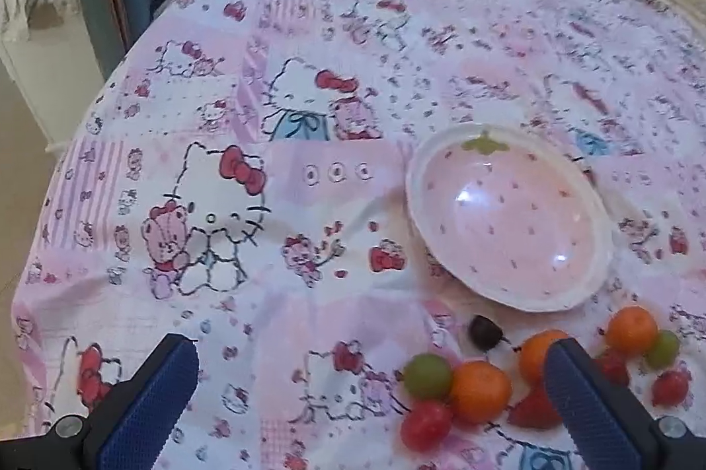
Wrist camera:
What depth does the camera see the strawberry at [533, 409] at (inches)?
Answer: Estimated at 9.1 inches.
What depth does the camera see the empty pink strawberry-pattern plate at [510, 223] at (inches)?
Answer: Estimated at 13.9 inches.
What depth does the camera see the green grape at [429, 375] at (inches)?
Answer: Estimated at 9.6 inches.
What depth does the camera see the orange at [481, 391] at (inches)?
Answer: Estimated at 9.2 inches.
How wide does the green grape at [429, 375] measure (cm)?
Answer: I'd say 3.2 centimeters.
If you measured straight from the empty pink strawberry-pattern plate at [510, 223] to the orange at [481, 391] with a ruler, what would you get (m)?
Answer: About 0.168 meters.
